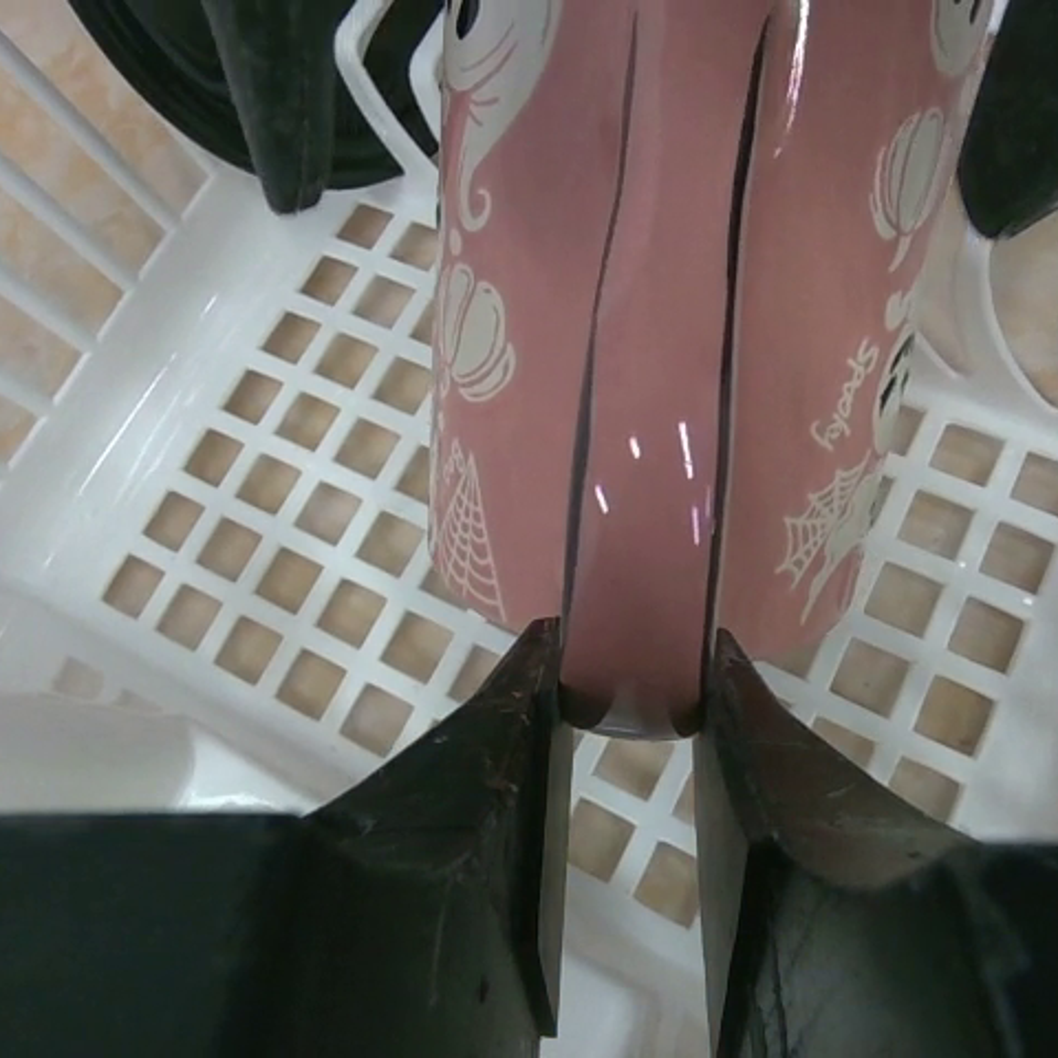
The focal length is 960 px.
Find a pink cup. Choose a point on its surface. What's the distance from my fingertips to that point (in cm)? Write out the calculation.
Where the fingertips would meet: pixel (630, 653), depth ≈ 14.9 cm
Pink cup: pixel (695, 164), depth ≈ 10.5 cm
Ahead = object depth - fingertip depth = 10.5 - 14.9 = -4.4 cm
Right of the fingertips ≈ 0.7 cm
Down from the fingertips ≈ -5.9 cm
Distance = sqrt(ahead^2 + right^2 + down^2) = sqrt((-4.4)^2 + 0.7^2 + (-5.9)^2) = 7.4 cm
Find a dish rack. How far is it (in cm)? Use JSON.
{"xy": [60, 589], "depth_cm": 24.7}
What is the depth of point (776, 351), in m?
0.124
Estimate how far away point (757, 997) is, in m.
0.079
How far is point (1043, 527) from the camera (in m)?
0.221
